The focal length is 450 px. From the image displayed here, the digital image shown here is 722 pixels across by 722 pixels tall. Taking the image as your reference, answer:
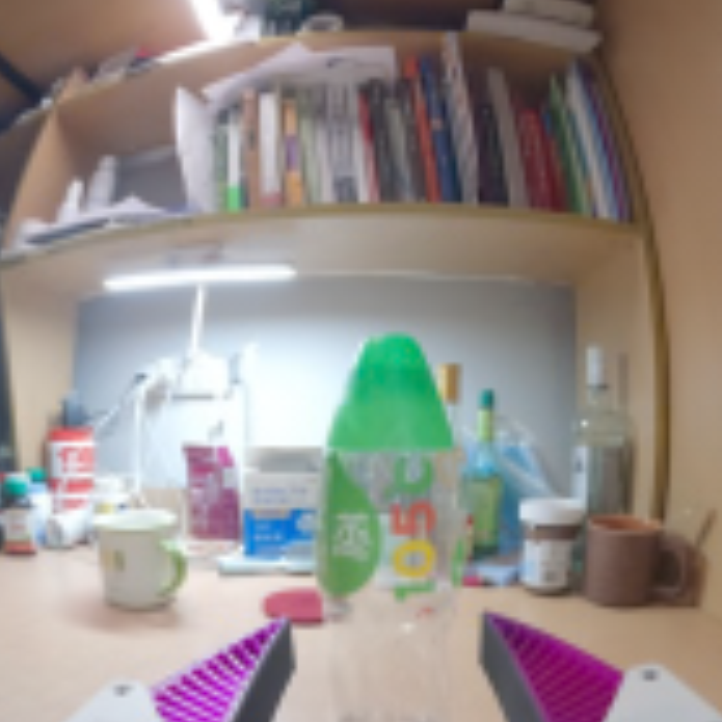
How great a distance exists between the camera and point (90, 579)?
44.4cm

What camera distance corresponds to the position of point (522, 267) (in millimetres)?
690

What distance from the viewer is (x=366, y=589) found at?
0.508ft

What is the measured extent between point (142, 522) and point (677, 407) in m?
0.656

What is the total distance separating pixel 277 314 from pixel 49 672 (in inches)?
29.83

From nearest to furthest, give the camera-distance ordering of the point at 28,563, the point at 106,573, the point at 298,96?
the point at 106,573 < the point at 28,563 < the point at 298,96

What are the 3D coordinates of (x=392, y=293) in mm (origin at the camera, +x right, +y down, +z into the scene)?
(60, -135, 894)

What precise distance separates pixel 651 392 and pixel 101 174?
978 mm

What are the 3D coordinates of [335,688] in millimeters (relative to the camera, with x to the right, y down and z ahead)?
(-13, 140, 160)

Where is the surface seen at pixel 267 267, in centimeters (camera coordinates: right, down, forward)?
(-12.9, -13.3, 61.5)

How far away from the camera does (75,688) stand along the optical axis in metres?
0.210

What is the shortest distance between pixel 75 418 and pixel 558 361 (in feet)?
3.057

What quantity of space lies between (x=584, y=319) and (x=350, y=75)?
0.559m

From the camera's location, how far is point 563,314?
0.868 meters

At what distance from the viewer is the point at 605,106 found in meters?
0.553

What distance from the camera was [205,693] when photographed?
0.089 meters

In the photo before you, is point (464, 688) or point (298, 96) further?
point (298, 96)

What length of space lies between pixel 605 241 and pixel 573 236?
0.162 feet

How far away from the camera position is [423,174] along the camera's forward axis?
0.575 meters

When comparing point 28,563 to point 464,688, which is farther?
point 28,563

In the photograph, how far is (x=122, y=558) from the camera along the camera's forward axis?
37.9 cm

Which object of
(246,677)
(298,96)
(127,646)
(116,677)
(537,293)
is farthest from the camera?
(537,293)
